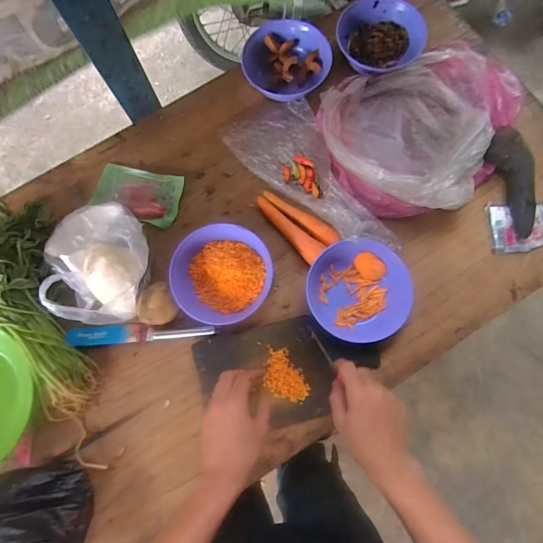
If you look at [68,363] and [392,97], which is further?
[392,97]

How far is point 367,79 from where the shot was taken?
64.5 cm

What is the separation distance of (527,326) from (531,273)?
1106 mm

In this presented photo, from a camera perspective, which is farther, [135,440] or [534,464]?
[534,464]

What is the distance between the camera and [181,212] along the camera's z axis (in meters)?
0.630

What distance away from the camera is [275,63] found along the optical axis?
0.703 m

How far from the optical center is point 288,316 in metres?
0.575

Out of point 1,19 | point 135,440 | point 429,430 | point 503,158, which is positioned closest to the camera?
point 135,440

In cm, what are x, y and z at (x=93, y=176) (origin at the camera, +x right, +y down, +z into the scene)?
(-31.1, -16.5, 65.8)

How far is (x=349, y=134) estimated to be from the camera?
65.9 cm

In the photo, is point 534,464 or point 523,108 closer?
point 523,108

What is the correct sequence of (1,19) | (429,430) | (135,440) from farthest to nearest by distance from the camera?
1. (429,430)
2. (1,19)
3. (135,440)

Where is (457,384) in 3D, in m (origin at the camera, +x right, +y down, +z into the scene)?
(0.698, 0.425, 1.419)

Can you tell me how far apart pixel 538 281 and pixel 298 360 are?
1.302 feet

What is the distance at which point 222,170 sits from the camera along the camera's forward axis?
65.0 cm

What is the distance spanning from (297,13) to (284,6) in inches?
2.44

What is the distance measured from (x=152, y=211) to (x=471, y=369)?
1.300m

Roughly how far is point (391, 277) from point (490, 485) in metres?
1.278

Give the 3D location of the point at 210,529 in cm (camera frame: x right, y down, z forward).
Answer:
(-6.1, 25.5, 37.2)

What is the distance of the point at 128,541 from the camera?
1.682 feet

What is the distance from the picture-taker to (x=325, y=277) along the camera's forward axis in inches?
23.06

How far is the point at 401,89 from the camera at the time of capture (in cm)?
68.8

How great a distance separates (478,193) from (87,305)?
64.7 cm
